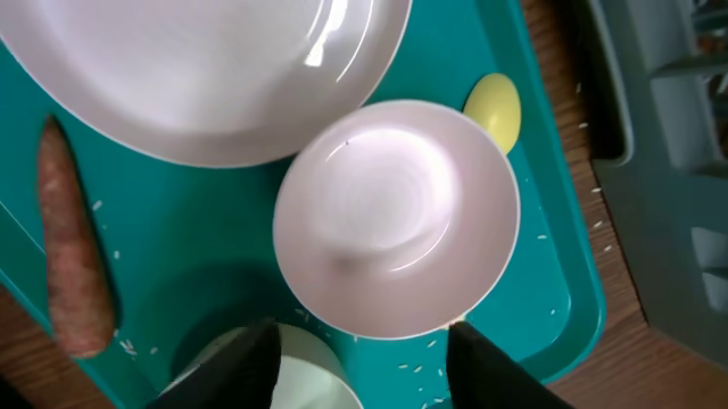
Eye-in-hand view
> is the robot hand on the right or left of the orange-brown stick near 80,299 in this shot?
Right
> As seen in the picture, which way should the gripper move horizontally to make room between itself and the white bowl near 211,81?
Right
> Approaching the white bowl near 211,81: gripper down or up in the image?
Up
> in the picture, is the orange-brown stick near 80,299 down or up relative to the white bowl near 211,81?
Down
> Does a forward move of 5 in take the gripper's fingertips past the orange-brown stick near 80,299?
Yes
